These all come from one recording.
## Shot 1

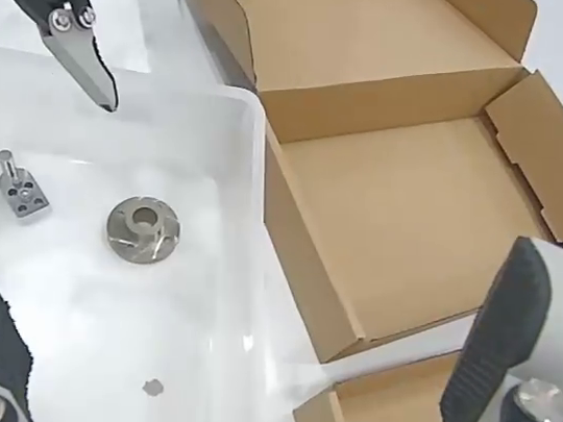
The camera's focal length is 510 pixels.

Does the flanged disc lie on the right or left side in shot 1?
left
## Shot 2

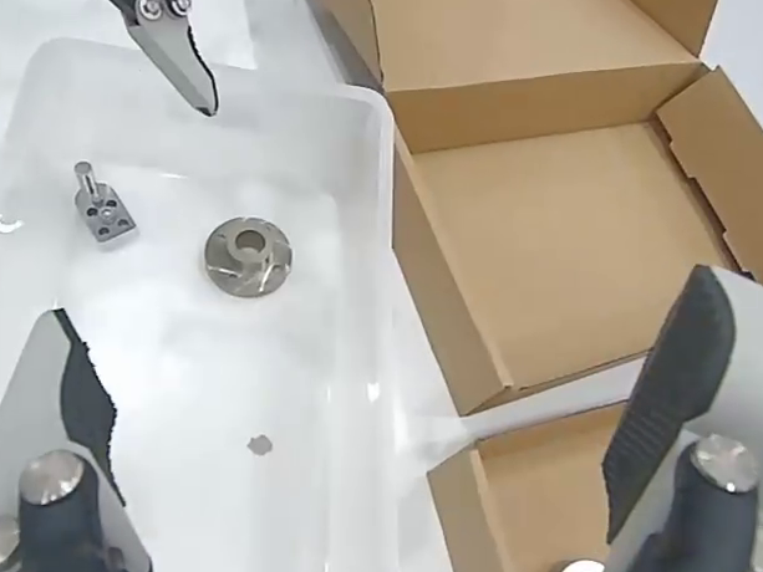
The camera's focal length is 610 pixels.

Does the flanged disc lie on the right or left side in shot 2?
left
